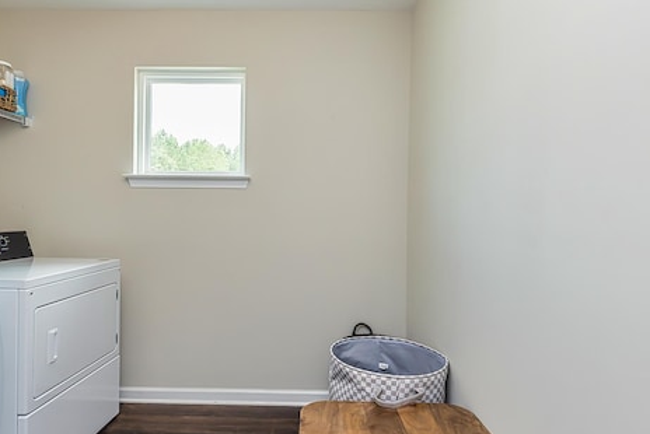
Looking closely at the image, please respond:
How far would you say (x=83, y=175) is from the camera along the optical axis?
2323 mm

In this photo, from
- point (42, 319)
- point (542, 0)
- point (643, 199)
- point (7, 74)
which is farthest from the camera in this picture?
point (7, 74)

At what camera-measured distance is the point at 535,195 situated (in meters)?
1.08

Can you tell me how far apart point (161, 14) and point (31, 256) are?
1.61 metres

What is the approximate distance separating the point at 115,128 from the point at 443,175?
6.22ft

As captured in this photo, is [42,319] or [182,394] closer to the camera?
[42,319]

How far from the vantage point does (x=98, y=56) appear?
233cm

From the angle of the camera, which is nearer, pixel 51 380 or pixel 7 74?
pixel 51 380

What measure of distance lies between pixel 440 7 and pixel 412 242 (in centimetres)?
119

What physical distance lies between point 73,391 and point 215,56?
76.1 inches

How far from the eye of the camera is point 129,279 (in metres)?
2.33

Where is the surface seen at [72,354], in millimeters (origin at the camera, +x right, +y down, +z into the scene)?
(-1164, 633, 1756)

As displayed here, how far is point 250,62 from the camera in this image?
7.75 feet

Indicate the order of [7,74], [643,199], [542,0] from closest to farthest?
[643,199], [542,0], [7,74]

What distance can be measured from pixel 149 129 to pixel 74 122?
1.39ft

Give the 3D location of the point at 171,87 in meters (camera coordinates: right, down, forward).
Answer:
(-0.96, -0.81, 2.44)

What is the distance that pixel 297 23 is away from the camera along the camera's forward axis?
2372 mm

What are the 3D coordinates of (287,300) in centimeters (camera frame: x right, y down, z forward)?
(-23, 50, 238)

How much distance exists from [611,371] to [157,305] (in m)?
2.21

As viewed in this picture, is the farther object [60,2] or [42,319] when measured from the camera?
[60,2]

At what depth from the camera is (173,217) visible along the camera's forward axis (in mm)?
2349

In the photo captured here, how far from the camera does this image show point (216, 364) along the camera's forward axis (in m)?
2.36

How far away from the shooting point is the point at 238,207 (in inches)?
93.1
